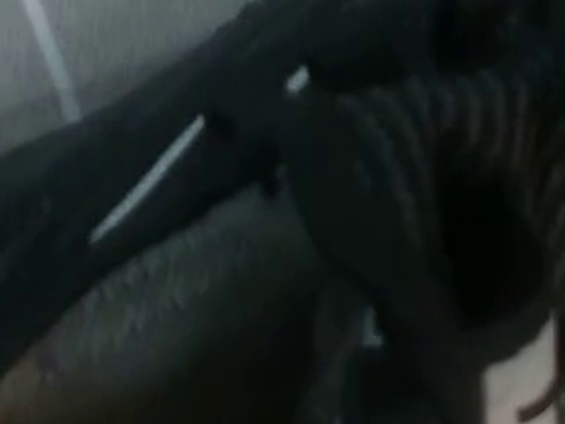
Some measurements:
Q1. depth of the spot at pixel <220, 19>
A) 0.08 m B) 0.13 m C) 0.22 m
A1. C)

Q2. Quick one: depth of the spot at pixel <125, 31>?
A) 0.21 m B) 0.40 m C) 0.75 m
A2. A)

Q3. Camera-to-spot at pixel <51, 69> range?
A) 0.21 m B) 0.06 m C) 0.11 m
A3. A)

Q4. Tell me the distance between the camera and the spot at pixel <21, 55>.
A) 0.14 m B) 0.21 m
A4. B)

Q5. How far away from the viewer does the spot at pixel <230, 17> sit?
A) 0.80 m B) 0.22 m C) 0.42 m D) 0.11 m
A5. B)

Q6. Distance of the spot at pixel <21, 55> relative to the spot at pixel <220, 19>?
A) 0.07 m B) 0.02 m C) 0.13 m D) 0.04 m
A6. D)

